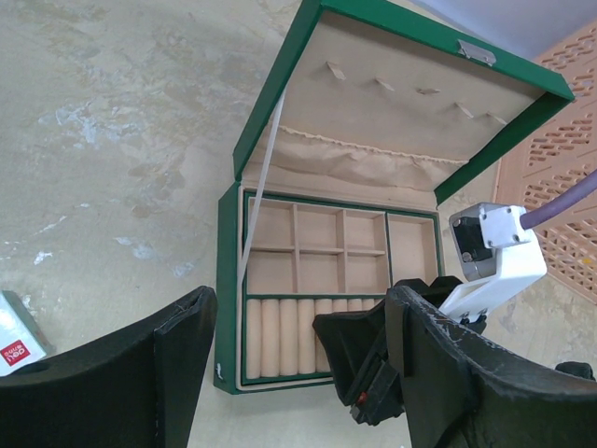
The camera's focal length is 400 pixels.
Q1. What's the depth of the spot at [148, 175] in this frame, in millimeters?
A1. 373

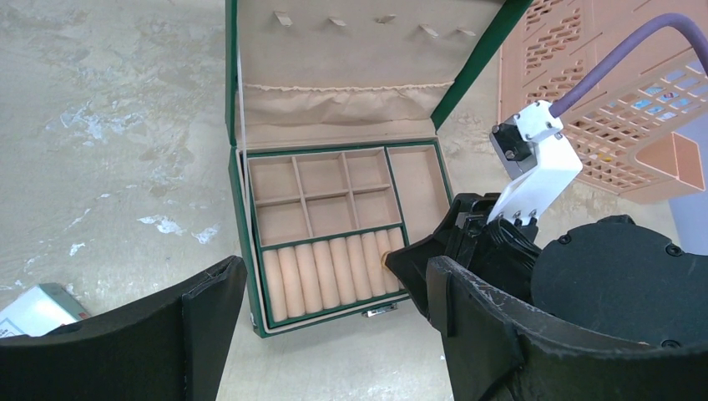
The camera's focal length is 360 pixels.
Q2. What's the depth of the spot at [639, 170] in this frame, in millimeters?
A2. 515

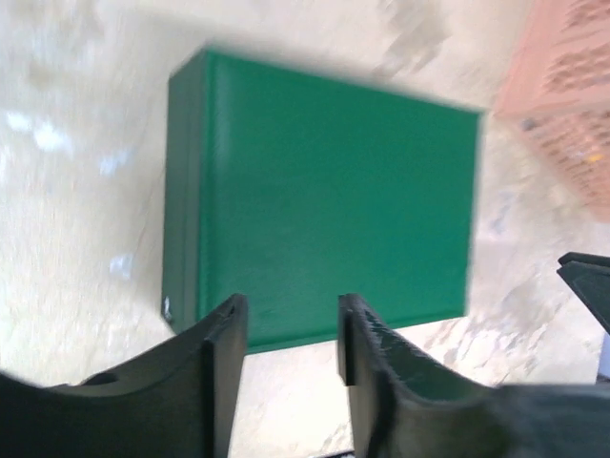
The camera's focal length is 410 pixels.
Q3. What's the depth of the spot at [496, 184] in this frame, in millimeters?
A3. 488

